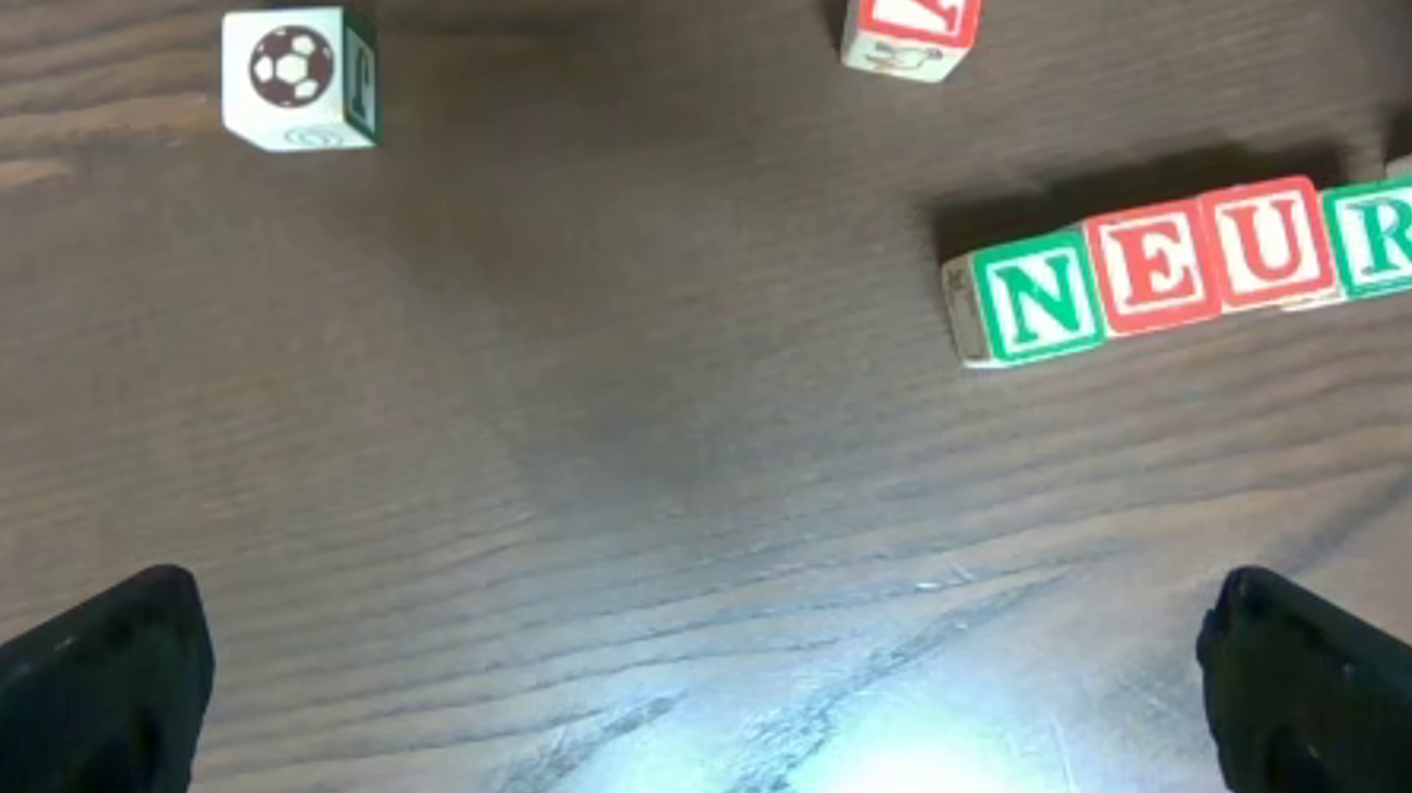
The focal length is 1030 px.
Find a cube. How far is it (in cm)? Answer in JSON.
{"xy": [296, 55], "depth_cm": 25.3}
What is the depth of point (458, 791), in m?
0.265
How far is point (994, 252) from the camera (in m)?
0.253
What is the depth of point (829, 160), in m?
0.285
